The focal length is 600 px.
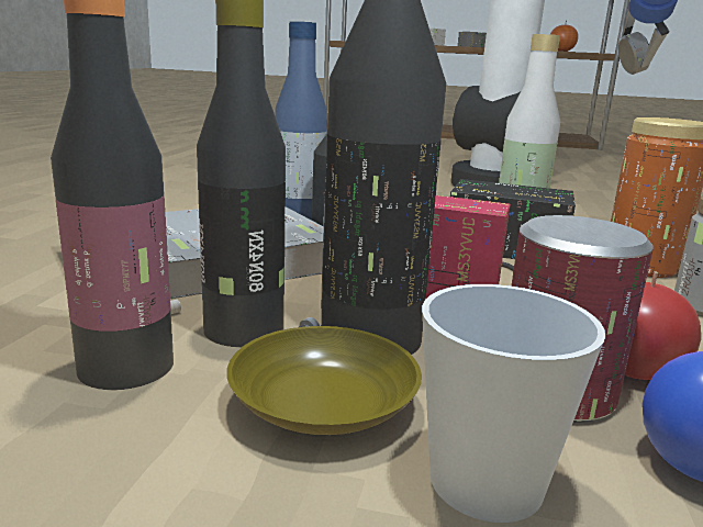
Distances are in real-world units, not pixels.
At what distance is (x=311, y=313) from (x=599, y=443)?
23.6 centimetres

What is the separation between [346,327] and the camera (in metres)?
0.411

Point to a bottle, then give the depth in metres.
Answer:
[241, 188], 0.387 metres

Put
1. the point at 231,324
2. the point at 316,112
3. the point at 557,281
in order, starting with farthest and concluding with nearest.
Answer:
the point at 316,112
the point at 231,324
the point at 557,281

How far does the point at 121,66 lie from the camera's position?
0.325 metres

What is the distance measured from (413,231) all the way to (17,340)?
0.941ft

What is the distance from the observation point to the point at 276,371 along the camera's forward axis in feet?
1.249

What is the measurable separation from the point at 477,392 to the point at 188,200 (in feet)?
2.137

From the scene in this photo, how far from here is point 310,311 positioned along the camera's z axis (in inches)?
19.27

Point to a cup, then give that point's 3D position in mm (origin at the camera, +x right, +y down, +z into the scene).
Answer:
(502, 395), at (62, 54, 244)

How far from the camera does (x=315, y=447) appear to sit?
0.321m

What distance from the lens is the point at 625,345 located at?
1.124ft

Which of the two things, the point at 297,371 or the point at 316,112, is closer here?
the point at 297,371

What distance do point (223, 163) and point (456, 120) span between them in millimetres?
655

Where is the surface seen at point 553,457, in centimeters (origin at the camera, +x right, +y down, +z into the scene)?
(9.0, 8.6, 26.6)

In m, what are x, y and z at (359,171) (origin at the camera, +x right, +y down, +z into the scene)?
(0.005, -0.057, 0.373)

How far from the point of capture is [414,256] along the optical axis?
1.302 feet

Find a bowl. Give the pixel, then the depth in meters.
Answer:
(324, 379), 0.381 meters

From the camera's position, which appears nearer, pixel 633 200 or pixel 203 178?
pixel 203 178

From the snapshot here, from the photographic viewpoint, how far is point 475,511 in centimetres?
27.5
